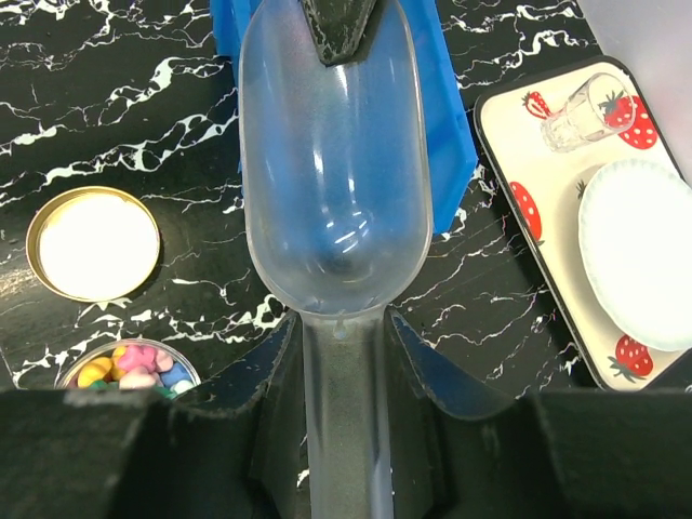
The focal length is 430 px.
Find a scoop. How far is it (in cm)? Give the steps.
Location: (337, 183)
Endpoints: (254, 264), (426, 251)
Size in pixels = sqrt((426 - 254)^2 + (264 - 251)^2) = 172 px
Actual size: about 5.2 cm
Depth = focal length * actual size / size in pixels = 430 * 5.2 / 172 = 13.0 cm
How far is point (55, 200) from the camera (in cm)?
30.2
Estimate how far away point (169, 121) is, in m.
0.349
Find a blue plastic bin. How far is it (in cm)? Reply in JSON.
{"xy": [452, 157], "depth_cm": 30.9}
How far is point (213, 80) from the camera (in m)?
0.368
